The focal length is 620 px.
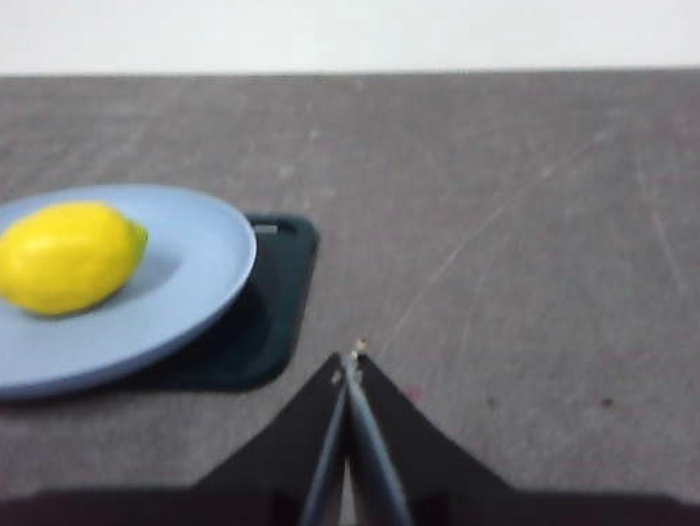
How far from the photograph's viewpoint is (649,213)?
1.429 ft

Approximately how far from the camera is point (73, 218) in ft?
1.060

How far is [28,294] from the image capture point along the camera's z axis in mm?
313

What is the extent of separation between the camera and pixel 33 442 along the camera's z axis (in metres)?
0.280

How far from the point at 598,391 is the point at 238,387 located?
17.1 centimetres

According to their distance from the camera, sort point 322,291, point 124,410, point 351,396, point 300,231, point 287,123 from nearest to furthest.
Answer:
point 351,396
point 124,410
point 322,291
point 300,231
point 287,123

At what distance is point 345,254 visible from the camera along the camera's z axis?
0.402m

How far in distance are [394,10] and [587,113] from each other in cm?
24.9

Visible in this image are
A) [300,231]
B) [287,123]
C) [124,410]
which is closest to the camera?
[124,410]

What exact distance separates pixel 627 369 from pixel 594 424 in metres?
0.044

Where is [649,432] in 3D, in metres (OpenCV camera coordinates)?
(0.130, 0.074, 0.274)

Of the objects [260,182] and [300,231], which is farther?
[260,182]

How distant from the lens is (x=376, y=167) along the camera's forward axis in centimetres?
51.2

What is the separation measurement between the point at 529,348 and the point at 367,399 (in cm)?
23.4

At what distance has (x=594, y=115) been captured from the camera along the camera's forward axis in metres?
0.600

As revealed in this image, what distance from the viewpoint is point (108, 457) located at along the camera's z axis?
0.893ft

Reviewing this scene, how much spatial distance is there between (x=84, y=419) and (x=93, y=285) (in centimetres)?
6.9

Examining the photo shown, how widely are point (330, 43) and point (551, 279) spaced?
0.463 metres

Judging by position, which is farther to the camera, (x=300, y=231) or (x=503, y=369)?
(x=300, y=231)

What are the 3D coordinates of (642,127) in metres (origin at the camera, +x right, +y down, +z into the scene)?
(0.266, -0.124, 0.568)

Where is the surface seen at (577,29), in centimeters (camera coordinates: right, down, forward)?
(25.7, -26.4, 70.3)

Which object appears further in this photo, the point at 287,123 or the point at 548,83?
the point at 548,83

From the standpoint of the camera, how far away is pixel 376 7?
700 millimetres
